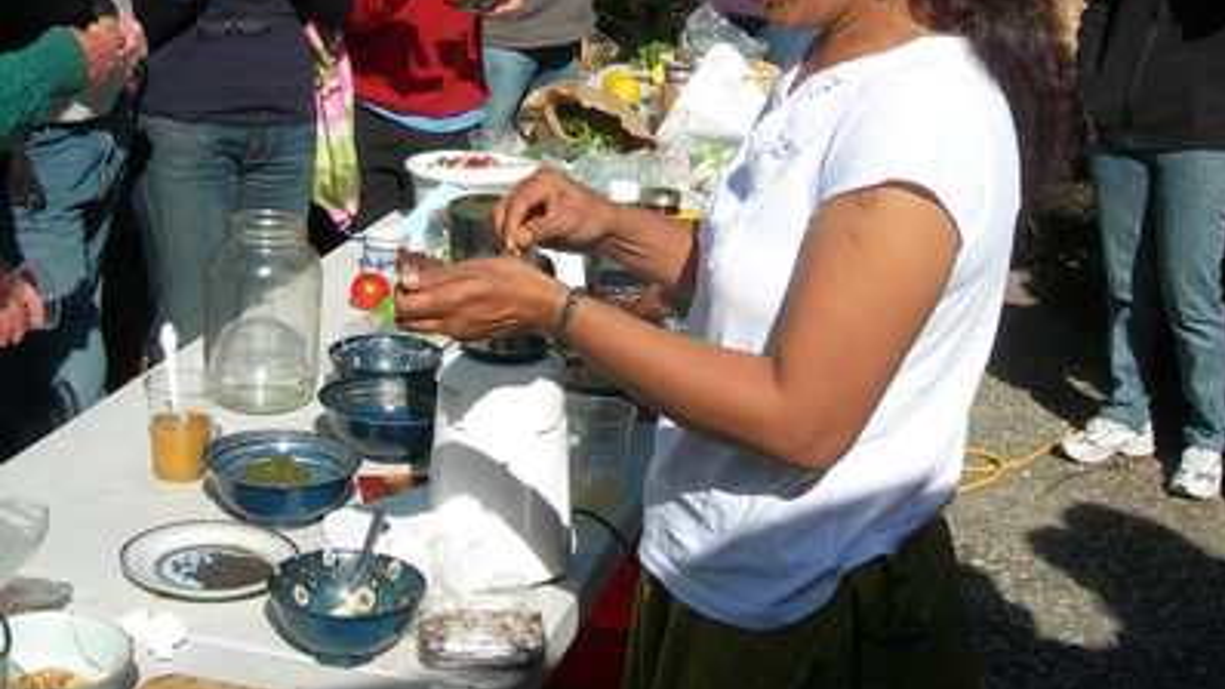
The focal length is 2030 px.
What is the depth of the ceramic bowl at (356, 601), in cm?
200.5
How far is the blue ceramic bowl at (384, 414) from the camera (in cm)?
256.9
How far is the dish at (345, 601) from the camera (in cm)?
200.5
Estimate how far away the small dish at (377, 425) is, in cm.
256.9
